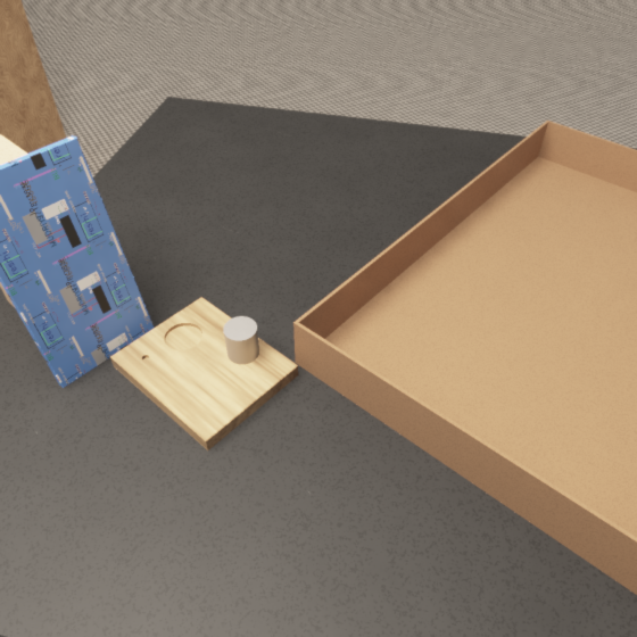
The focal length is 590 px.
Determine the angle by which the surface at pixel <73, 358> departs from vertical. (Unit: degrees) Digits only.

12

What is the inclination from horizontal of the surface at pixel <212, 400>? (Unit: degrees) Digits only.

0

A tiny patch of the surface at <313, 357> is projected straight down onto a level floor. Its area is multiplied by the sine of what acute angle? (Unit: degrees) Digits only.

0

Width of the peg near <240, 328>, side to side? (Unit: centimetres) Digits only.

2.3

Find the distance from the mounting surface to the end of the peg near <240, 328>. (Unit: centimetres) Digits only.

2.4

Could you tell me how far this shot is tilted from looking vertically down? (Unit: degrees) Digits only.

45

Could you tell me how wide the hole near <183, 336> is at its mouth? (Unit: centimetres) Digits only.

2.7

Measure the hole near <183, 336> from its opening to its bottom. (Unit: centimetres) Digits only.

0.3

